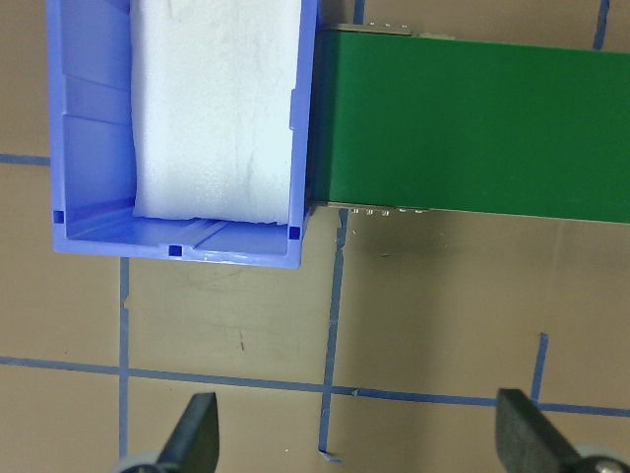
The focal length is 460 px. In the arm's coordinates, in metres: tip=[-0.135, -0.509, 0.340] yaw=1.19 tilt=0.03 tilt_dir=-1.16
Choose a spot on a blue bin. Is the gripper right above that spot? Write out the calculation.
Blue bin: pixel (93, 157)
Going straight down, the gripper lands at: (337, 248)
Gap right in the image ≈ -0.212 m
Gap up in the image ≈ 0.101 m
Image right, in the arm's axes = (cos(yaw), sin(yaw)) = (cos(1.19), sin(1.19)) = (0.372, 0.928)
Image up, in the arm's axes = (-sin(yaw), cos(yaw)) = (-0.928, 0.372)
Move = gap right · image right + gap up · image up = -0.212 · (0.372, 0.928) + 0.101 · (-0.928, 0.372) = (-0.173, -0.159) m
Goal = tip + move = (-0.135, -0.509) + (-0.173, -0.159) = (-0.308, -0.668) m
Length of the move = √((-0.173)² + (-0.159)²) = 0.235 m
Lined up (within 0.02 m)? 0.235 ≥ 0.02, so no
